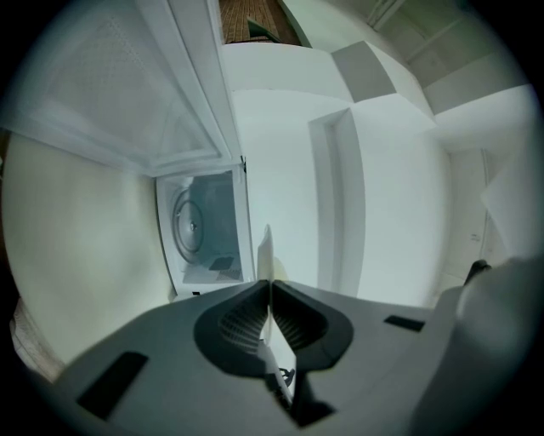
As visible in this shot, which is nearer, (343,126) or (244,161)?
(244,161)

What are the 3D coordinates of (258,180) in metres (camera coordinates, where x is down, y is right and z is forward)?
(-0.159, -0.057, 0.550)

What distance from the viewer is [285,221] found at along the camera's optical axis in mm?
579

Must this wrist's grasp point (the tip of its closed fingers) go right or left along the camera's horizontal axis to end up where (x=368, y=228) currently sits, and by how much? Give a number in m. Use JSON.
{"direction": "right", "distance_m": 0.397}

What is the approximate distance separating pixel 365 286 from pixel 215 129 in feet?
2.569

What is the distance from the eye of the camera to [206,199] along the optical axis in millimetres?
487

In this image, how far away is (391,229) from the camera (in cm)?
48.4

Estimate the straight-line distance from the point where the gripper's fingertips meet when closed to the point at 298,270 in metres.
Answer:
0.558

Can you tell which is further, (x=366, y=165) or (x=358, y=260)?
(x=358, y=260)

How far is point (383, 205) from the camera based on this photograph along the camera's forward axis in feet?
1.522

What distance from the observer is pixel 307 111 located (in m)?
0.466

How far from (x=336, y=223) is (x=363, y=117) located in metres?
0.523

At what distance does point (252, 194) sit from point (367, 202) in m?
0.489

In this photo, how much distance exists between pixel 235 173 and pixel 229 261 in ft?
1.000

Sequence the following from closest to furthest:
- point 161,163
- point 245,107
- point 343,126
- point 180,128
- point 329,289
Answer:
1. point 180,128
2. point 161,163
3. point 245,107
4. point 343,126
5. point 329,289

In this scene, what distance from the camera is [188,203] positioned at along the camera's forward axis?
0.360m

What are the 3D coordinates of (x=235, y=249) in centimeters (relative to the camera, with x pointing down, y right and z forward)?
(13.9, -15.1, 52.0)

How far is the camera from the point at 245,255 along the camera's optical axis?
0.289 meters

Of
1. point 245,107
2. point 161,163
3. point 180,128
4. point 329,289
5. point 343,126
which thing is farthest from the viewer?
point 329,289

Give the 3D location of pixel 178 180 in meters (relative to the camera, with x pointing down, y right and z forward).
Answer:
(-0.098, -0.249, 0.290)

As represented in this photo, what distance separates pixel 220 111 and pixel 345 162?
60.9cm

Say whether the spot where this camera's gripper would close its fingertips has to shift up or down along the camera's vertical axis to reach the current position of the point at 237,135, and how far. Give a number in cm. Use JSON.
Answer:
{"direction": "up", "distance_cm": 17.0}

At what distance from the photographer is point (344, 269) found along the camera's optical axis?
0.604m

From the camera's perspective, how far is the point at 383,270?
0.505m

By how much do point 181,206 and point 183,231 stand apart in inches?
2.81

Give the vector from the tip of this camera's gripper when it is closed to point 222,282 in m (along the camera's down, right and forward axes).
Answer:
(0.114, -0.134, 0.186)

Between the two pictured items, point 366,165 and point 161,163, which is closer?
point 161,163
